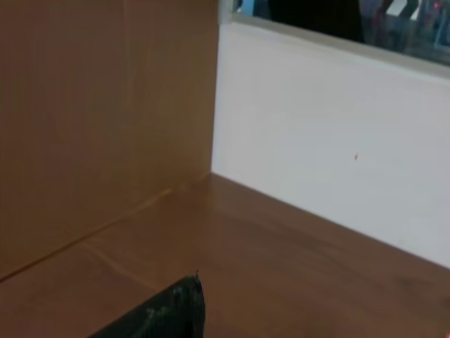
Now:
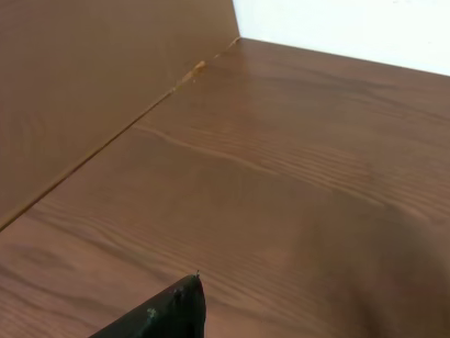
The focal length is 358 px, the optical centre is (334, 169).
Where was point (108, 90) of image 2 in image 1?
[68, 206]
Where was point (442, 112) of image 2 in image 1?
[382, 281]
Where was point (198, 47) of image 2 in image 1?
[169, 177]
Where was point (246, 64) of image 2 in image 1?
[210, 199]
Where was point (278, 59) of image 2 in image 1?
[241, 201]
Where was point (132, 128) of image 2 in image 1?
[76, 246]
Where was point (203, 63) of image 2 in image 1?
[169, 190]
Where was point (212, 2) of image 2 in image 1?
[194, 141]
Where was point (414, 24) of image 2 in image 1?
[367, 197]
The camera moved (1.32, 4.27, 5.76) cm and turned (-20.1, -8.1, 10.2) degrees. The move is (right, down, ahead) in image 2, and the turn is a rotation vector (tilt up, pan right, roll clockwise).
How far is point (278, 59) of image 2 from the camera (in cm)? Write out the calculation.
In image 1: (241, 201)
Lens distortion: small
Corrected for the turn = (241, 201) rotated by (20.1, 8.1, -10.2) degrees = (288, 86)
Shift in y = 86 - 59 = 27 px
Pixels from centre = 86 - 169 = -83 px
Depth = (focal length × move down - pixels from centre × move ahead) / shift = (358 × 4.27 - (-83) × 5.76) / 27 = (1528.66 - (-478.08)) / 27 = 2006.74 / 27 = 74.3 cm
